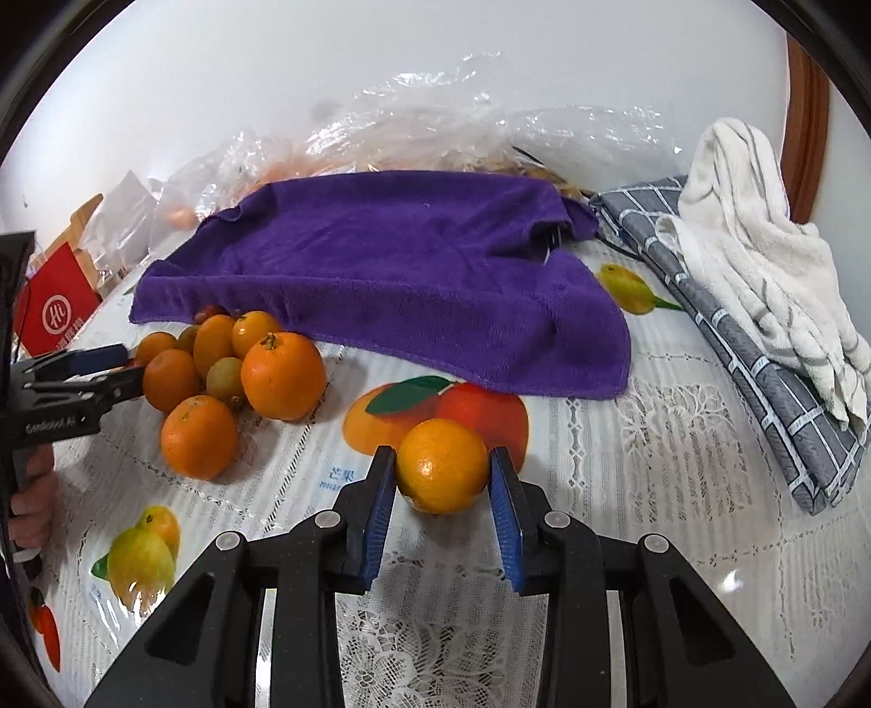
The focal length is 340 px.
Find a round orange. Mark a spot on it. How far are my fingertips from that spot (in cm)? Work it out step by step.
Where the fingertips would meet: at (444, 463), depth ~ 12.9 cm
Round orange: at (442, 466), depth ~ 10.2 cm
Ahead = object depth - fingertip depth = 10.2 - 12.9 = -2.7 cm
Right of the fingertips ~ -0.1 cm
Down from the fingertips ~ -0.7 cm
Total distance = sqrt(ahead**2 + right**2 + down**2) = sqrt((-2.7)**2 + (-0.1)**2 + (-0.7)**2) = 2.8 cm
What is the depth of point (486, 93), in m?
0.268
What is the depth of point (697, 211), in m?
0.214
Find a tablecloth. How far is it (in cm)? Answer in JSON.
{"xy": [653, 490], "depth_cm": 11.8}
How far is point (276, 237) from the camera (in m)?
0.283
